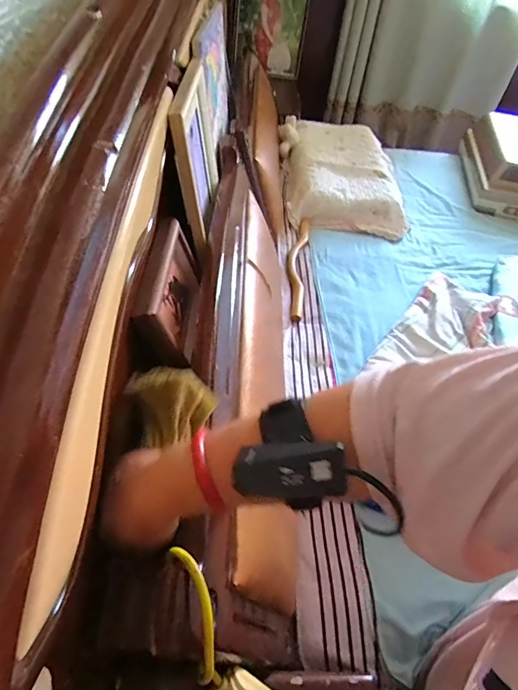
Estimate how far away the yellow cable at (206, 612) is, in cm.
35.0
